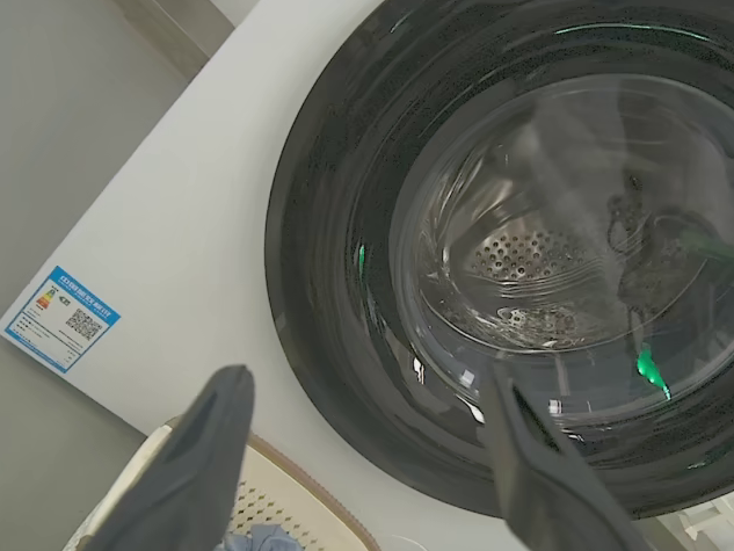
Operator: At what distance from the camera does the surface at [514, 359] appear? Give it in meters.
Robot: From the lens, the surface at [514, 359] is about 0.508 m away.
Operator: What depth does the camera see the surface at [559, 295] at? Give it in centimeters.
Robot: The surface at [559, 295] lies at roughly 48.5 cm from the camera.
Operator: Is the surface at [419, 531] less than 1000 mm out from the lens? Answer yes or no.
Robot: yes
